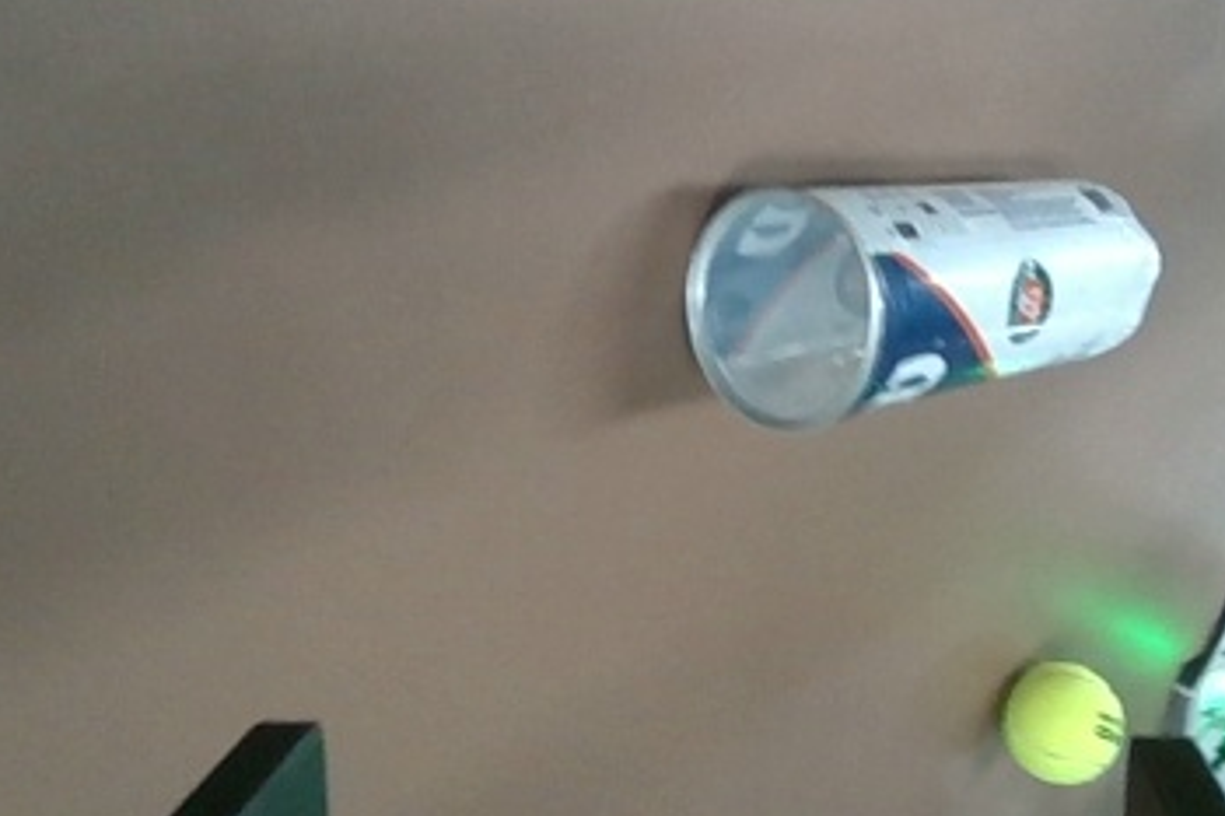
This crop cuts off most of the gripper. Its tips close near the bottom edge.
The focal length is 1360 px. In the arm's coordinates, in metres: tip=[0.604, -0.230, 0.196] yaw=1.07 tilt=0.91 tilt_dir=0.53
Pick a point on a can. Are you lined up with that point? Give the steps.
Can: pixel (838, 299)
Spot straight below the gripper: (47, 299)
Offset right in the picture ~ 0.198 m
Offset up in the picture ~ -0.068 m
Picture right, in the arm's axes = (cos(yaw), sin(yaw)) = (cos(1.07), sin(1.07)) = (0.480, 0.877)
Picture up, in the arm's axes = (-sin(yaw), cos(yaw)) = (-0.877, 0.480)
Move = offset right * picture right + offset up * picture up = 0.198 * (0.480, 0.877) + (-0.068) * (-0.877, 0.480) = (0.155, 0.141) m
Target = tip + move = (0.604, -0.230) + (0.155, 0.141) = (0.759, -0.089) m
Distance to move = sqrt(0.155**2 + 0.141**2) = 0.210 m
Lined up (within 0.02 m)? 0.210 >= 0.02, so no
